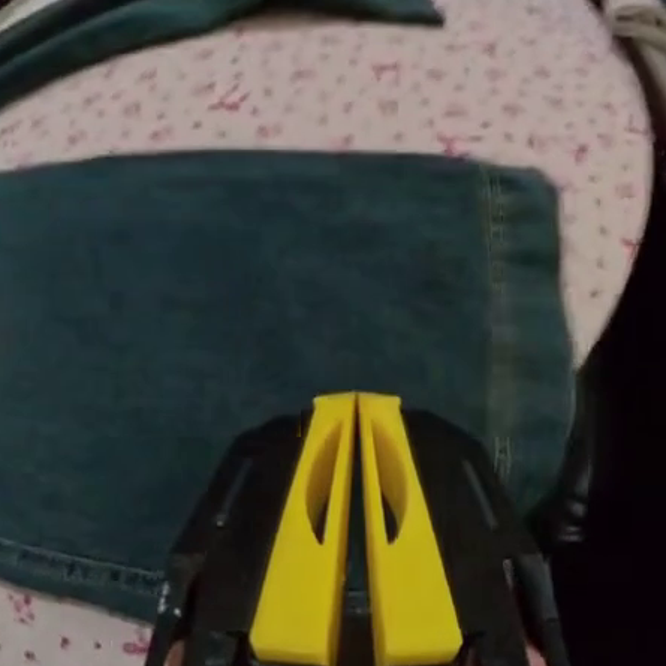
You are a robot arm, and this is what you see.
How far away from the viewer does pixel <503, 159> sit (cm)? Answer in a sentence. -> Looking through the camera, pixel <503, 159> is about 30.2 centimetres away.
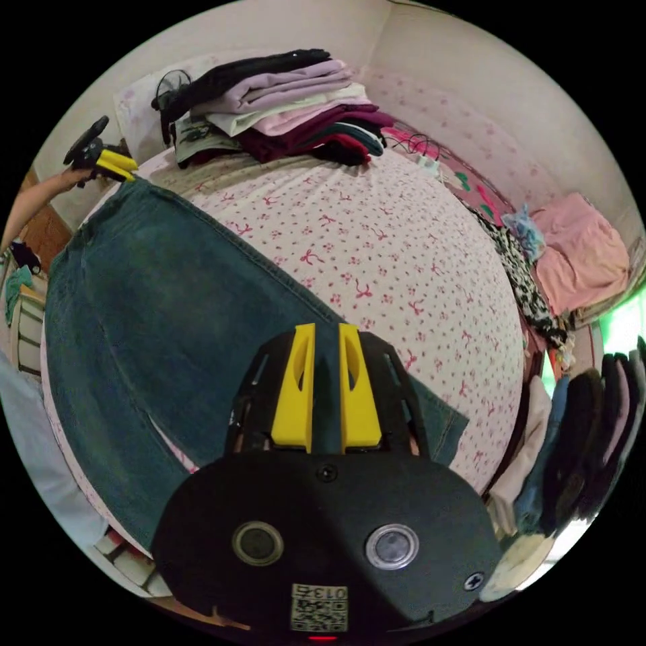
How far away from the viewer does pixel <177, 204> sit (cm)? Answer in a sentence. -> Looking through the camera, pixel <177, 204> is about 28.9 centimetres away.
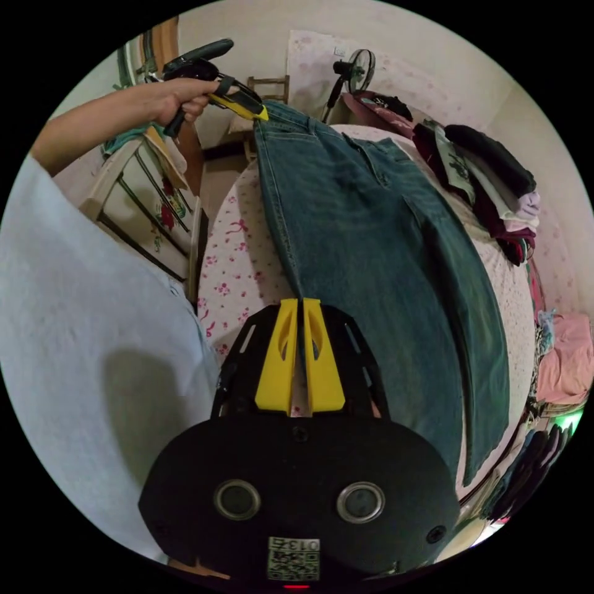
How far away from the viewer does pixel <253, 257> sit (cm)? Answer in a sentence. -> Looking through the camera, pixel <253, 257> is about 27.6 centimetres away.
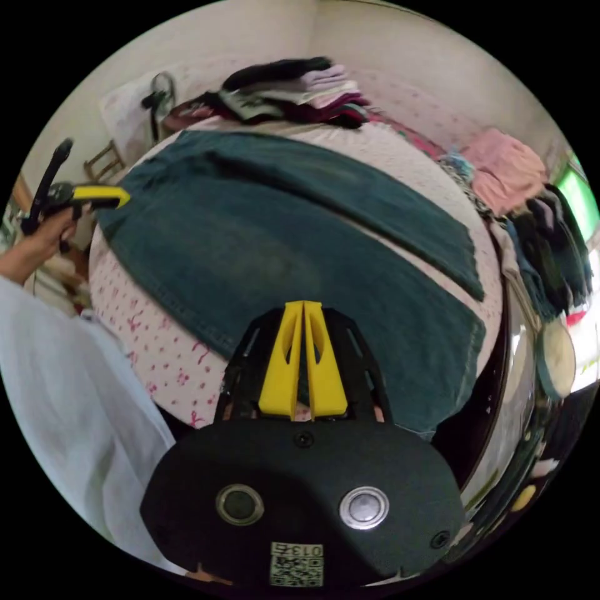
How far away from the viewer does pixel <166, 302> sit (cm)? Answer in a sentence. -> Looking through the camera, pixel <166, 302> is about 23.0 centimetres away.
